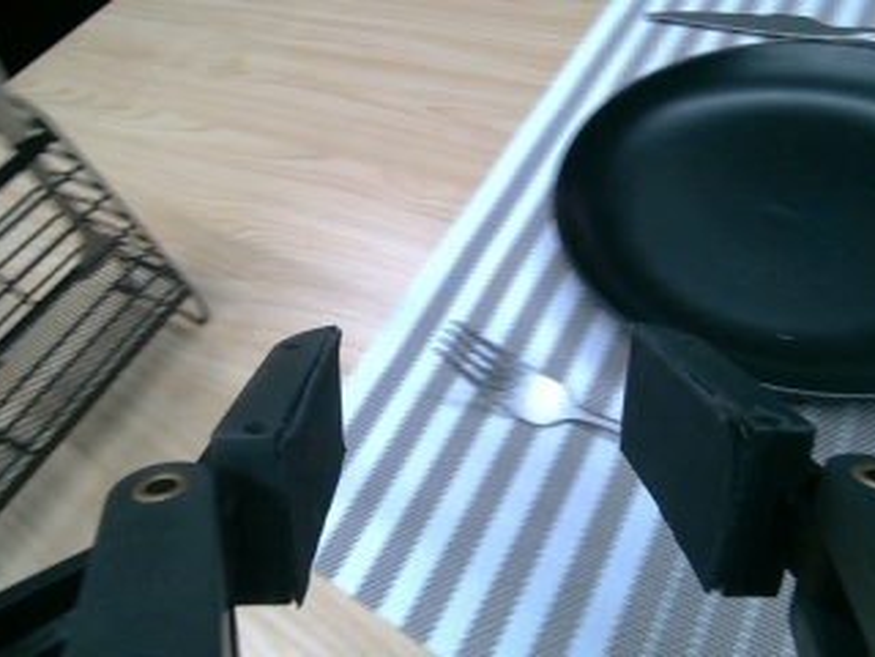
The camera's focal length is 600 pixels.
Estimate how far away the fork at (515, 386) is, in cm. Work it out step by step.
Physical size ≈ 7.8 cm
Edges: (436, 338), (576, 424)
Size in pixels = √((576 - 436)² + (424 - 338)²) = 164 px
Distance = focal length · physical size / size in pixels = 600 · 7.8 / 164 = 28.5 cm
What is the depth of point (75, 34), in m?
0.569
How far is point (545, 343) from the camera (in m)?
0.274
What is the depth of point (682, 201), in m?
0.291
